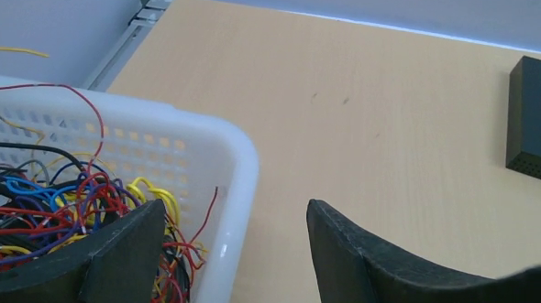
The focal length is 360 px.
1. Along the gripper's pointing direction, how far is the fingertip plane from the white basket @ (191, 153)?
6.2 cm
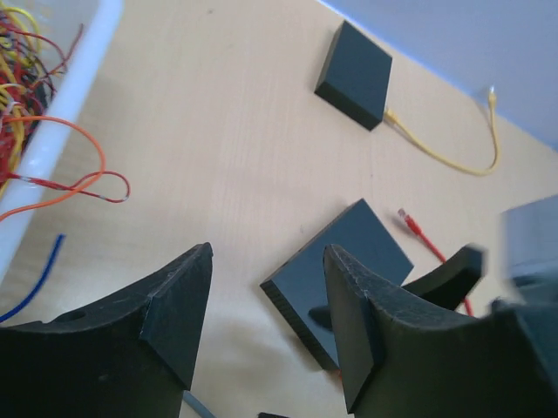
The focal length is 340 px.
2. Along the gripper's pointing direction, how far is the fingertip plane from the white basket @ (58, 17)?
17.8 cm
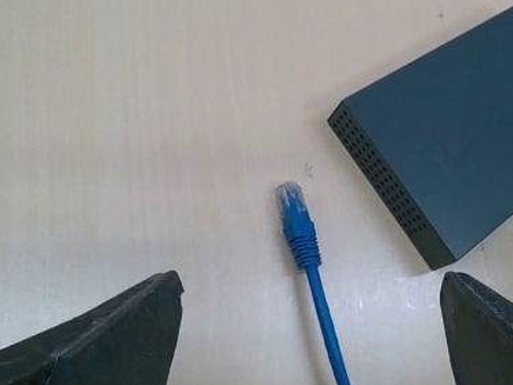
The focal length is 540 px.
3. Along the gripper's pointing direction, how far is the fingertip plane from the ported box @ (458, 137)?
13.5 cm
